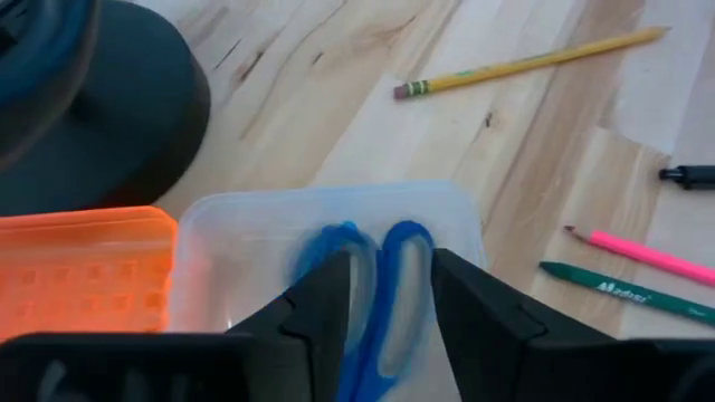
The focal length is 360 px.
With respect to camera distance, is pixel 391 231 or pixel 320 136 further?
pixel 320 136

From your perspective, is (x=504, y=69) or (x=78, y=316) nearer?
(x=78, y=316)

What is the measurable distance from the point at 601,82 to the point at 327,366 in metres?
0.25

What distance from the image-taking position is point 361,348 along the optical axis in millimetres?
166

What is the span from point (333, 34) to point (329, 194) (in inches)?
5.64

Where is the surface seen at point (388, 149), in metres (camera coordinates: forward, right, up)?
(0.216, 0.017, 0.033)

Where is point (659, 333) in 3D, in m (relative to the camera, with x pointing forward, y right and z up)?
(0.174, 0.146, -0.062)

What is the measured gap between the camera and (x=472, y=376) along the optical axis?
7.8 centimetres

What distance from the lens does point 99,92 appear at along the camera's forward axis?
0.667ft

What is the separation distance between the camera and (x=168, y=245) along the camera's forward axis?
0.19m

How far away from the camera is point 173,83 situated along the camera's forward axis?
8.08 inches

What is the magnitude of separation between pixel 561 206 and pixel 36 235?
0.27 metres

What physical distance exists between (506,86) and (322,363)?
220mm

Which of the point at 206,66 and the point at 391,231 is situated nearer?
the point at 391,231

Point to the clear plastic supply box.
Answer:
(240, 240)

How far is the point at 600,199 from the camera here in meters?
0.20

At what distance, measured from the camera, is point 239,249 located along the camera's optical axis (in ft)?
0.62

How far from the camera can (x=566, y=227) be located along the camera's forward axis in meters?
0.19
